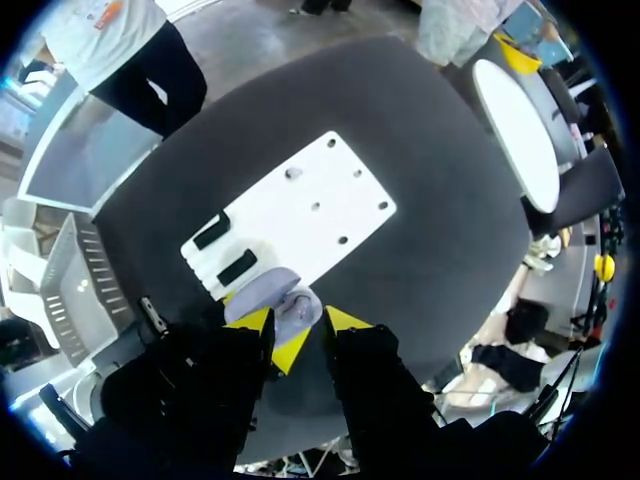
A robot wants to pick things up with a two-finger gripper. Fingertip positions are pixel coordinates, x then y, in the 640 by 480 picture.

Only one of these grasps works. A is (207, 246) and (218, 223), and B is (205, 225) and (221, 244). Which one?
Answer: B

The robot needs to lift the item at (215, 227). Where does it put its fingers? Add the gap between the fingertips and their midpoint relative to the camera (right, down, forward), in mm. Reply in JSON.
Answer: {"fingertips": [[208, 220], [224, 244]], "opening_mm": 43, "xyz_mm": [-128, -2, 276]}

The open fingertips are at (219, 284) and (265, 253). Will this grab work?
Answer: Yes

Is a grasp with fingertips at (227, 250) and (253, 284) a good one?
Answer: Yes

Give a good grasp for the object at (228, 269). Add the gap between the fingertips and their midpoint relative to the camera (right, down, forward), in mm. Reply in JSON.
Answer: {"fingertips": [[230, 255], [249, 279]], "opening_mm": 42, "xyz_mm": [-92, 46, 278]}

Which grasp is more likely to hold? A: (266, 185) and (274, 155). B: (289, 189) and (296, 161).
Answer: B

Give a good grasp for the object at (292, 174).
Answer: [[288, 186], [296, 164]]

